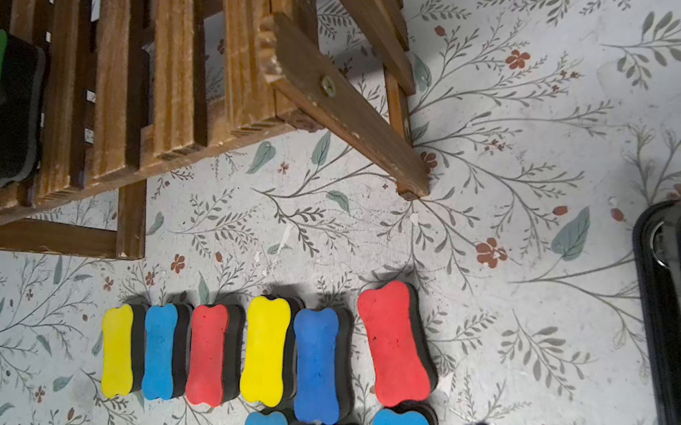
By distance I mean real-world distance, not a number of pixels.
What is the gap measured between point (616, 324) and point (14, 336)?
23.61 inches

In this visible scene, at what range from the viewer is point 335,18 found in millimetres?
345

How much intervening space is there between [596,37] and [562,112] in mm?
52

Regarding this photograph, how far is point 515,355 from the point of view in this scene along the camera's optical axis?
0.750ft

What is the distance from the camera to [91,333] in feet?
1.398

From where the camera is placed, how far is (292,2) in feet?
0.532

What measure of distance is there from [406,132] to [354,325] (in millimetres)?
137

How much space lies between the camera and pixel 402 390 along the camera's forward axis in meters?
0.239

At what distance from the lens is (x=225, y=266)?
1.171ft

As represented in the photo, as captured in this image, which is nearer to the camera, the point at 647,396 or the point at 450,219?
the point at 647,396

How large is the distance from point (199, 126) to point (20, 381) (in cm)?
45.4

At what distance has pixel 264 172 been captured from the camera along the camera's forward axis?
355 mm

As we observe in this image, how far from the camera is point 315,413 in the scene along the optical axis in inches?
10.43

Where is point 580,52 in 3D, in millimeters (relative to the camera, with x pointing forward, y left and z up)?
(242, -161, 100)

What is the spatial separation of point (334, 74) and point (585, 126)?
0.174 meters

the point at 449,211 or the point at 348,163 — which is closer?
the point at 449,211

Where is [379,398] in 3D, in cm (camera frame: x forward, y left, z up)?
(24.6, -2.6, -11.2)

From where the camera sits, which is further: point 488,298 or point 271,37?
point 488,298

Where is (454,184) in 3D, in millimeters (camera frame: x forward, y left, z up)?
(269, -82, 19)

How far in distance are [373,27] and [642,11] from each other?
0.175 metres

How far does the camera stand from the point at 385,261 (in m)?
0.284

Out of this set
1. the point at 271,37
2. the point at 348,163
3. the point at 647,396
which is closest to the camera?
the point at 271,37

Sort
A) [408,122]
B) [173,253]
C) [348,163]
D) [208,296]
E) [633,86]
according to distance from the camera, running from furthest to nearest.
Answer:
[173,253] → [208,296] → [348,163] → [408,122] → [633,86]
